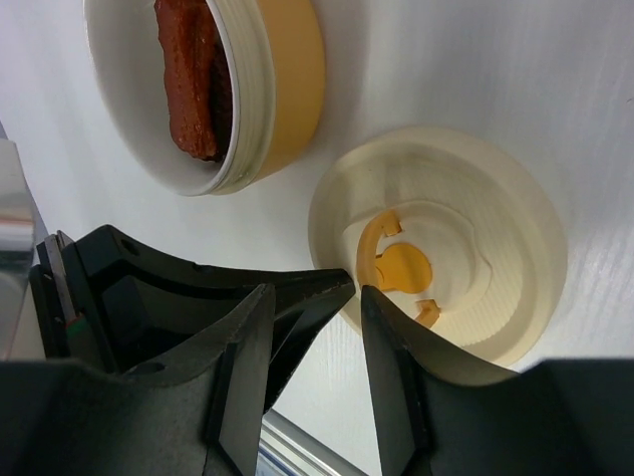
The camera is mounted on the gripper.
Which is nearer to the camera, would you say: the lunch box at pixel 292,86 or point 7,253? point 7,253
Is it point 466,432 or point 63,193 that's farther from the camera? point 63,193
Please tell me the depth of point 490,180 as seen from the camera. Give it in inches. Round it. Leave out the unit. 6
Less than 10 in from the camera: is that where point 417,208 is? Answer yes or no. yes
